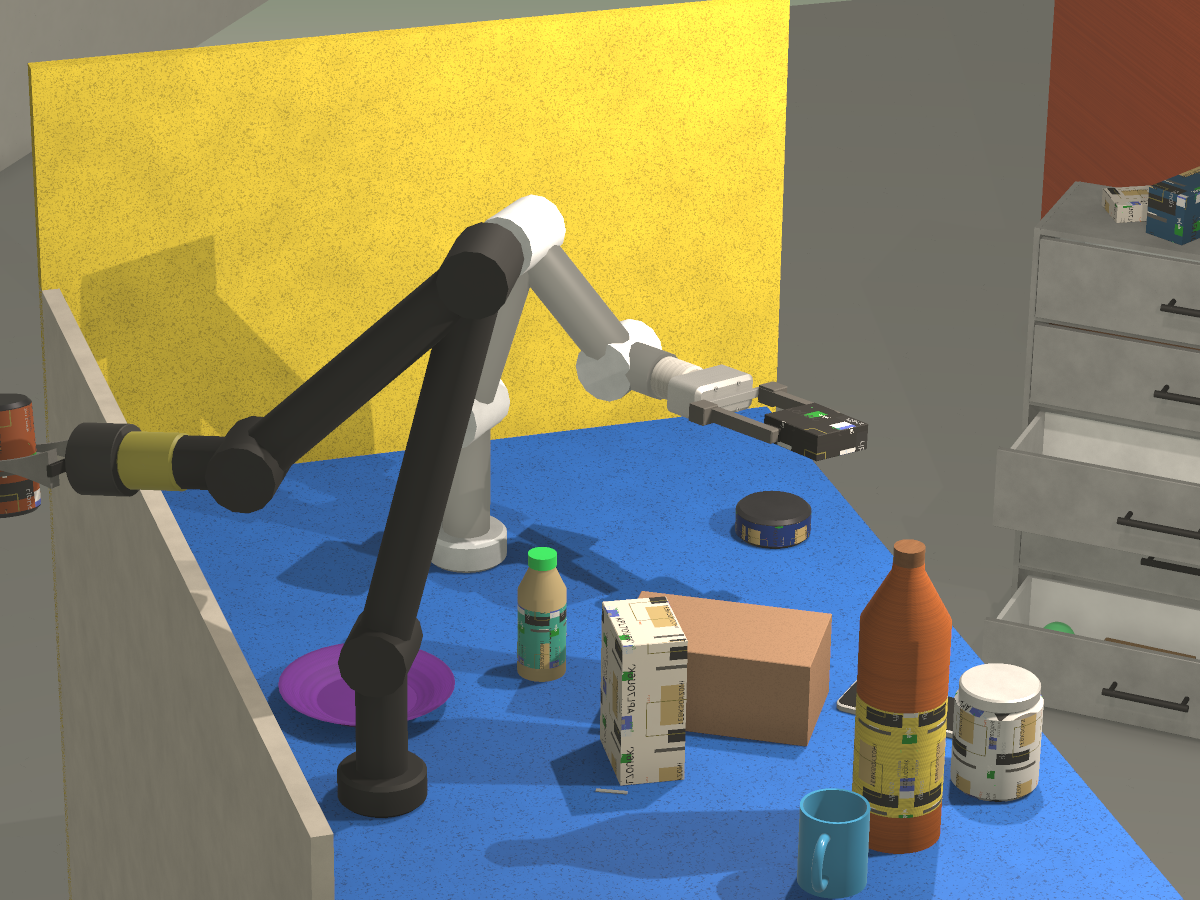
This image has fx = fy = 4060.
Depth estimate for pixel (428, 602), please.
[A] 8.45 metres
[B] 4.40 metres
[B] 4.40 metres

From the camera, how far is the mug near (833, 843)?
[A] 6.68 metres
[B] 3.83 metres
[B] 3.83 metres

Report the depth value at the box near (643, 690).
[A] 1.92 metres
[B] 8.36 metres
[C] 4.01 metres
[C] 4.01 metres

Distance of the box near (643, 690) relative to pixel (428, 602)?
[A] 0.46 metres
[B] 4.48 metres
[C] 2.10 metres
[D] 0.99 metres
[A] 0.46 metres

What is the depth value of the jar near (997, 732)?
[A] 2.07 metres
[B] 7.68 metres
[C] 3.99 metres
[C] 3.99 metres

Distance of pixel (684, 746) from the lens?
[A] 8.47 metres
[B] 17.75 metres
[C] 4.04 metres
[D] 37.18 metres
[C] 4.04 metres

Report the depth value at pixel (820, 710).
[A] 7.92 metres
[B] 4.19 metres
[B] 4.19 metres

